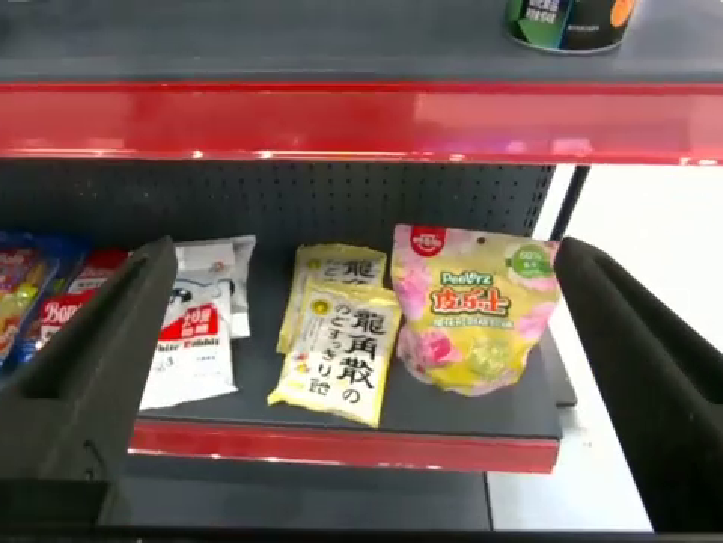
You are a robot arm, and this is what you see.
Need the farther of the spot at pixel 17,41 and the spot at pixel 265,88 from the camera. Format: JSON
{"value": "spot at pixel 17,41"}
Would the spot at pixel 428,110 be farther from the viewpoint than the spot at pixel 302,493? Format: JSON
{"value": false}
Does the spot at pixel 2,160 appear deeper in the image than the spot at pixel 496,70? Format: JSON
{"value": true}
Looking at this photo, what's the depth of the spot at pixel 672,386 (millimetres)? Format: JSON
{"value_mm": 86}
